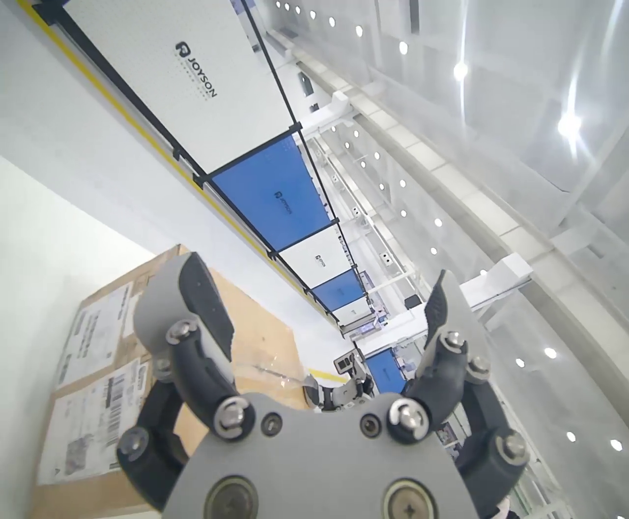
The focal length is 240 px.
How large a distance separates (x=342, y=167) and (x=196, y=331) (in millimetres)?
7412

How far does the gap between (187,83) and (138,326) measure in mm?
2300

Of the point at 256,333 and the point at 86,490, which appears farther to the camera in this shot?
the point at 256,333

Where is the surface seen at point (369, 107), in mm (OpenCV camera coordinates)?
(1175, -3703, 5622)

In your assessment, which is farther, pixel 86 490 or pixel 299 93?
pixel 299 93

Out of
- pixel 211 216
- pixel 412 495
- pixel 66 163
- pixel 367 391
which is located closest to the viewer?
pixel 412 495

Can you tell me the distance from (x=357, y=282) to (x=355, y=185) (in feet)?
11.105

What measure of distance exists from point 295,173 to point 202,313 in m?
2.675

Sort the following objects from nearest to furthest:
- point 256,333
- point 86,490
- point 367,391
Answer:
1. point 86,490
2. point 256,333
3. point 367,391

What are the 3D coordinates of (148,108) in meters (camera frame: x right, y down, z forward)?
(-1.344, -1.171, 1.721)

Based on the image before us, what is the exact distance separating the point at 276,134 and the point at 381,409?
2.481 m

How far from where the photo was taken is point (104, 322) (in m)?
0.237

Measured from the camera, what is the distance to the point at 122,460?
58mm

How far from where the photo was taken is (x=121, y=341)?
213 mm

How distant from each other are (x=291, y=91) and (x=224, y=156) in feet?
18.080

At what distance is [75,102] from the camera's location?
118.8cm

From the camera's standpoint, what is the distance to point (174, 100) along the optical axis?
68.43 inches

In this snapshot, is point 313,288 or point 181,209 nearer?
point 181,209

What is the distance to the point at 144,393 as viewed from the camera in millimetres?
171

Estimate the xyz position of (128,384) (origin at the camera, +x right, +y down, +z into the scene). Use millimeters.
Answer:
(-158, 102, 181)

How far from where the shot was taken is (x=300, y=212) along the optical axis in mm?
3028

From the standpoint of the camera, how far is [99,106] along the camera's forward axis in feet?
4.500

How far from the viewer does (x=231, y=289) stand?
0.335 meters
